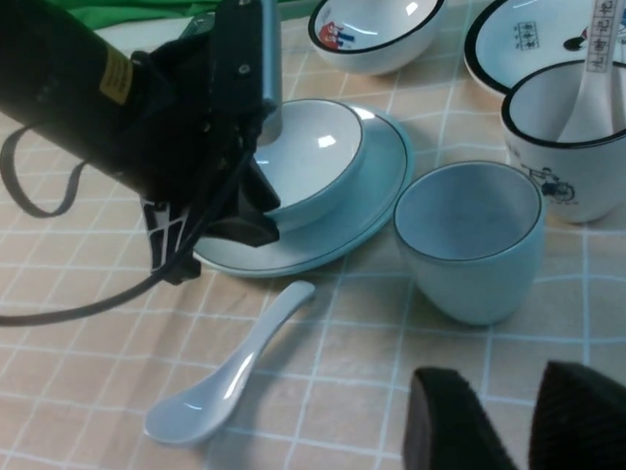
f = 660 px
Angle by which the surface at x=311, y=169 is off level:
14 deg
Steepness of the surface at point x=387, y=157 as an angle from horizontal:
8 deg
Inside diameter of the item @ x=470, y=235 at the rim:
6.6 cm
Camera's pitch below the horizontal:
44 deg
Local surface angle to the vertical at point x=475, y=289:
10 deg
